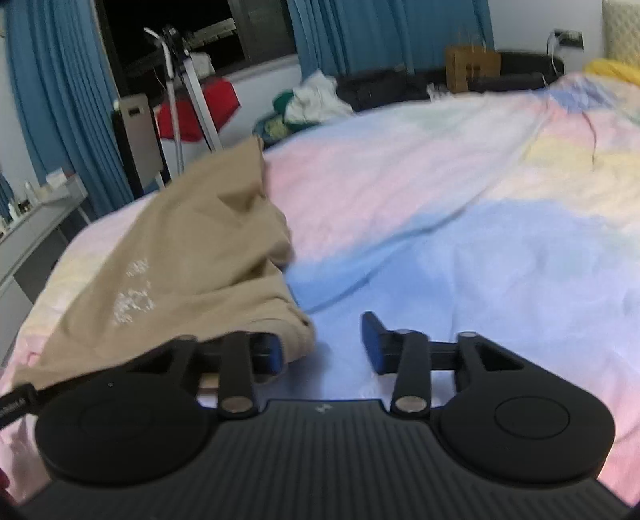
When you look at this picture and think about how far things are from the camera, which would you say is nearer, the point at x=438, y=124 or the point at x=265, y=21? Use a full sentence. Between the point at x=438, y=124 and the point at x=265, y=21, the one more in the foreground is the point at x=438, y=124.
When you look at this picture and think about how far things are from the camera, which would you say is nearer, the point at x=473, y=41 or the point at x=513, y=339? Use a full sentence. Between the point at x=473, y=41 and the point at x=513, y=339, the one more in the foreground is the point at x=513, y=339.
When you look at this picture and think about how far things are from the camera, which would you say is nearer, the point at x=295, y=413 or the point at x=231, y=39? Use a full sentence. Between the point at x=295, y=413 and the point at x=231, y=39, the one more in the foreground is the point at x=295, y=413.
